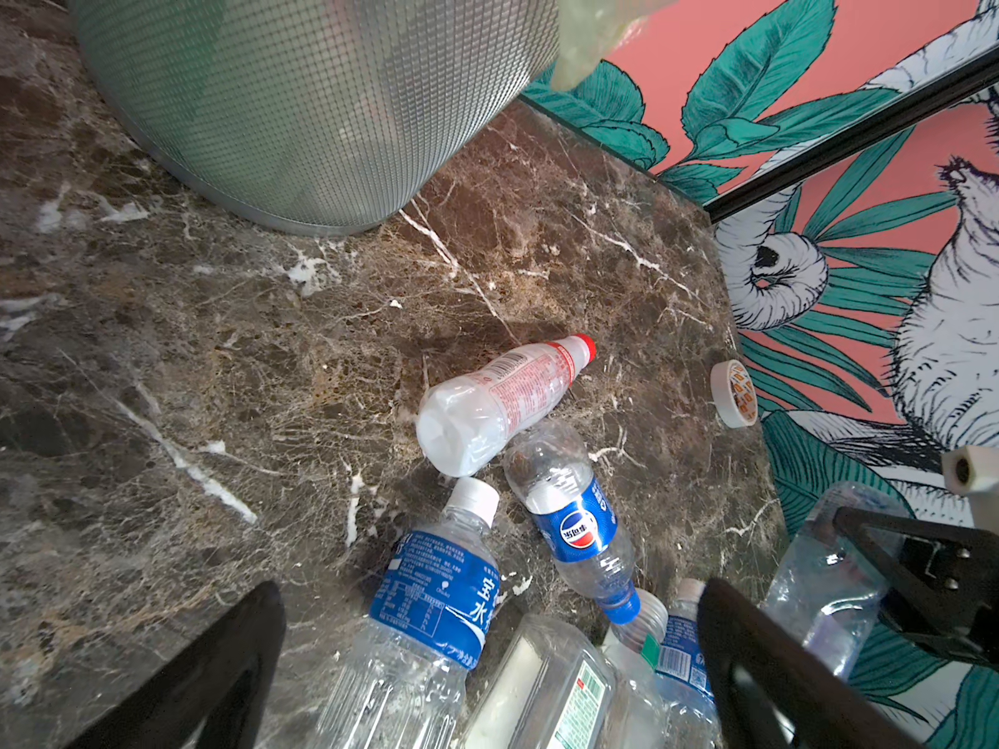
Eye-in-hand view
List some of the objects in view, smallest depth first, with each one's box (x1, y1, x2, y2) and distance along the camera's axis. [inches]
1. mesh wastebasket: [70, 0, 556, 235], 7.3 in
2. white bottle red cap: [446, 476, 500, 527], 10.3 in
3. white bottle red cap: [555, 334, 596, 376], 15.1 in
4. white bottle red cap: [711, 360, 758, 428], 23.3 in

